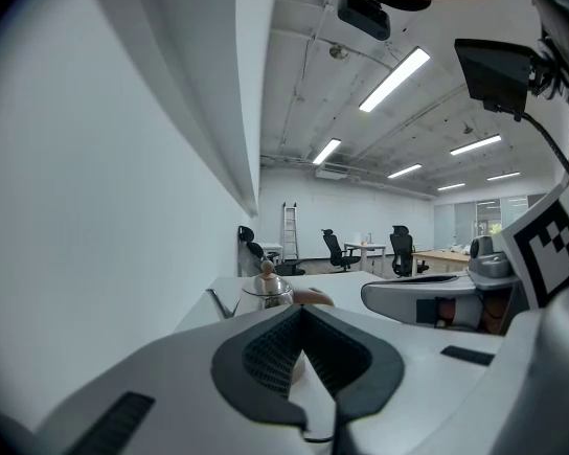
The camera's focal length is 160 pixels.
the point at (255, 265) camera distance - 181 cm
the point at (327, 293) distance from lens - 71 cm
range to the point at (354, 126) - 292 cm
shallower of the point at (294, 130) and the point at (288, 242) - the point at (294, 130)
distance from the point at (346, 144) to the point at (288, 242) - 325 cm
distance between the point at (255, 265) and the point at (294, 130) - 302 cm
